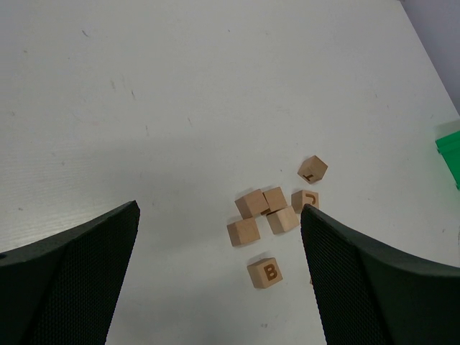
What's the actual width across the plain block at (243,231)?
40 mm

